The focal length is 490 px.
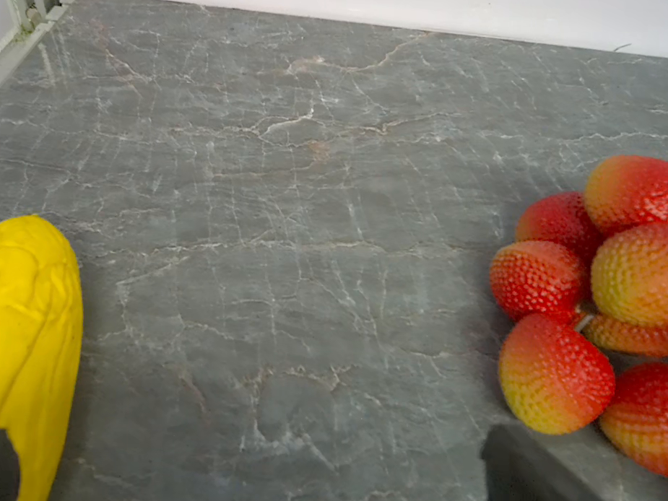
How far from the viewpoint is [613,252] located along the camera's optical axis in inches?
8.32

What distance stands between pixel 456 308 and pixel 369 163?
0.095 metres

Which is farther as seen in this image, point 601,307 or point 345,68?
point 345,68

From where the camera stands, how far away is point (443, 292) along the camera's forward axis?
0.256 m

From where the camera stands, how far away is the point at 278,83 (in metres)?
0.334

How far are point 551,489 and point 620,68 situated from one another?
402mm

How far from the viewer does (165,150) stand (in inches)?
10.98

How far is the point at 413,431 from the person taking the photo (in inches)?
8.44

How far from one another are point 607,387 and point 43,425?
204 mm

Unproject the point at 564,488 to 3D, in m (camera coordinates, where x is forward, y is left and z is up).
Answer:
(0.088, -0.033, -0.033)

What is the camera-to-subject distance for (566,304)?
226 mm

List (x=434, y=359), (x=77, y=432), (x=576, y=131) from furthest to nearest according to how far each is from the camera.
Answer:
(x=576, y=131)
(x=434, y=359)
(x=77, y=432)

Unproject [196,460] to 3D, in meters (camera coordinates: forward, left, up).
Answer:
(0.189, 0.054, -0.073)

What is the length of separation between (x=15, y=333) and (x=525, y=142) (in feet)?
1.006

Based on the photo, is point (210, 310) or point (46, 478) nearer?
point (46, 478)

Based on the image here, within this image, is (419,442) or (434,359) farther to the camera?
(434,359)

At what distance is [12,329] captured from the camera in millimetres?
156

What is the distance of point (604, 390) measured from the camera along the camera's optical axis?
212 mm

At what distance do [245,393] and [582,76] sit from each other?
1.104ft

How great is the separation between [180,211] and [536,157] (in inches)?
8.72

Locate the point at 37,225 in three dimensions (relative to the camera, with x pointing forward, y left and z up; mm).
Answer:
(189, 127, 9)

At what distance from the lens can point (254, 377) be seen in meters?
0.212

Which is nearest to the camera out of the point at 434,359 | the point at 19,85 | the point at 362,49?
the point at 434,359
